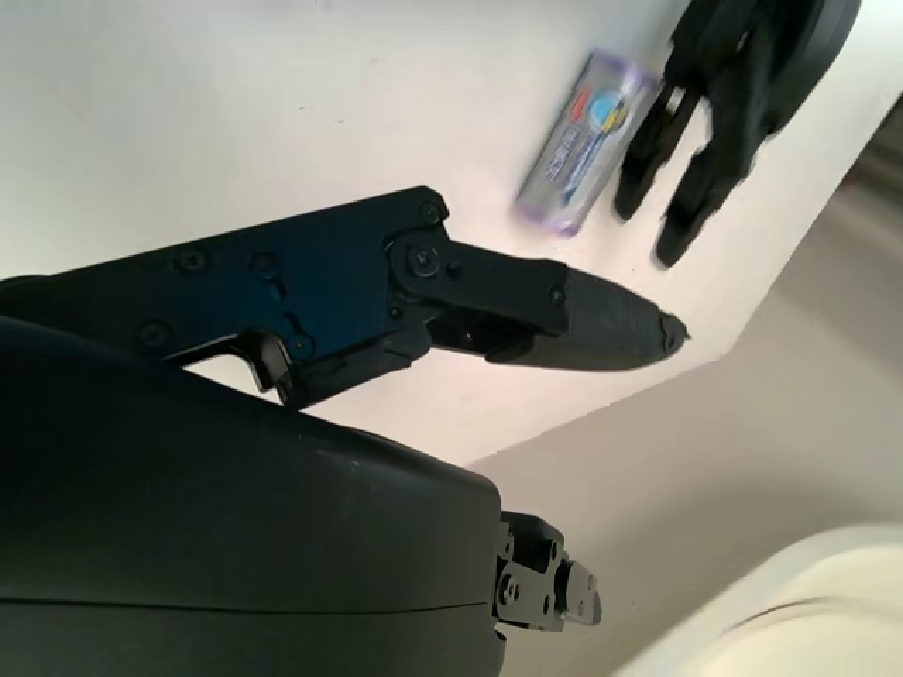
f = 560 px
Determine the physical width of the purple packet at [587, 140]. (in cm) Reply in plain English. 4.8cm wide.
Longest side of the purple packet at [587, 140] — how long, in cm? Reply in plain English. I make the purple packet at [587, 140] about 11.4cm.
